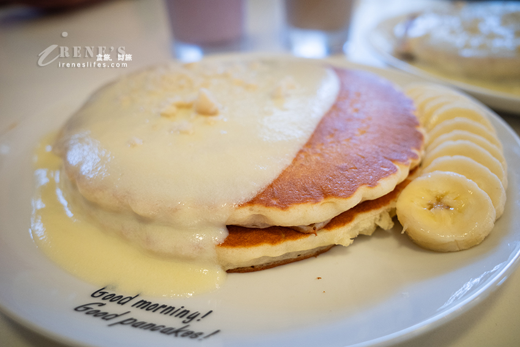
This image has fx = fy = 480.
Distance (the bottom pancake at (x=301, y=243), the top pancake at (x=198, y=162)) (centimetres):
4.5
the stack of pancake at (x=284, y=205) depth value (centimetres):
16.1
the top pancake at (x=198, y=162) size along longest axis (centimetres):
13.2
the banana slice at (x=445, y=212) grip opening (centimetres):
3.3
the stack of pancake at (x=284, y=205) max extent (centimetres):
12.6
the banana slice at (x=445, y=212) depth estimate (centimetres):
16.4
distance camera to the bottom pancake at (x=301, y=243) (centimetres):
16.3
